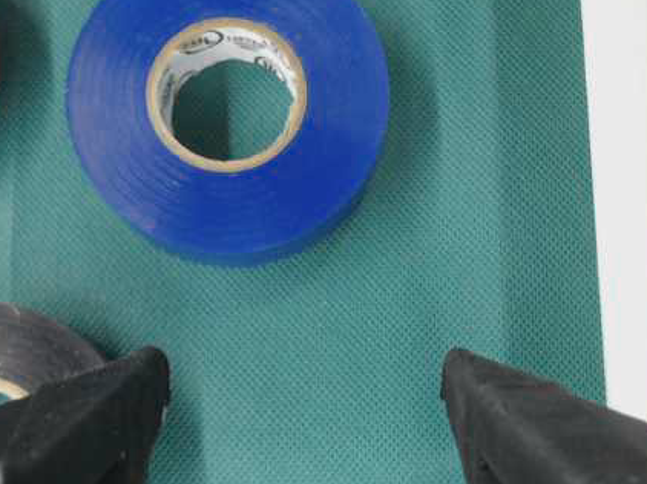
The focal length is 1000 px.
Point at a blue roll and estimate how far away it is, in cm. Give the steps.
Location: (181, 16)
Edge pixels: (68, 111), (388, 111)
Apparent span = 388 - 68 = 320 px
Actual span ≈ 7.4 cm
Depth = focal length × actual span / apparent span = 1000 × 7.4 / 320 = 23.1 cm
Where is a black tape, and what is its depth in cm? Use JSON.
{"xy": [14, 345], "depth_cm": 22.3}
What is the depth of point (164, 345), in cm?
24.1
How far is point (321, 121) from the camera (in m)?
0.228
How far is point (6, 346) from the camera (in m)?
0.223
